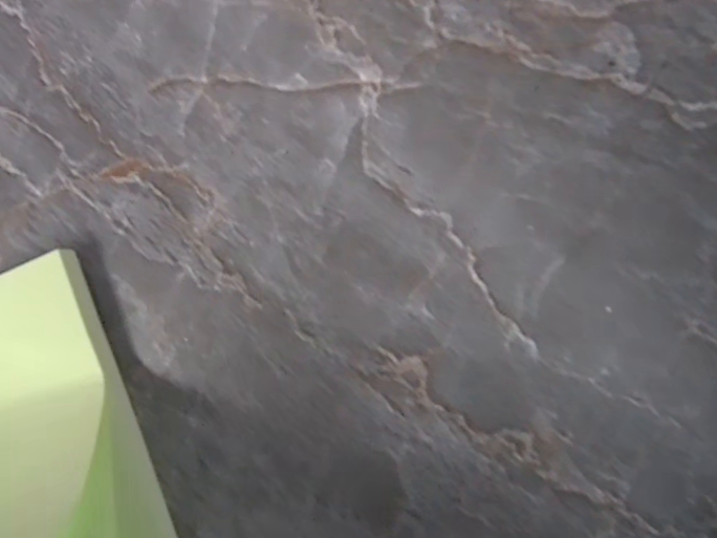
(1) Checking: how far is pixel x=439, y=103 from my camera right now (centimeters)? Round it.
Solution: That's 14 centimeters.
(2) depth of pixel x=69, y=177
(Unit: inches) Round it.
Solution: I'd estimate 6 inches.
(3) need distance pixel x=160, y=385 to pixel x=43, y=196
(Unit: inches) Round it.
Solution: Just about 2 inches.
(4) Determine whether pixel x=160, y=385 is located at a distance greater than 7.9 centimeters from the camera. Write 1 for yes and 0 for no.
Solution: 1
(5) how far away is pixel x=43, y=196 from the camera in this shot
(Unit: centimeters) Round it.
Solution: 14 centimeters, roughly.
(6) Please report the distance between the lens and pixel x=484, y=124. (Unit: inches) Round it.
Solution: Around 6 inches.
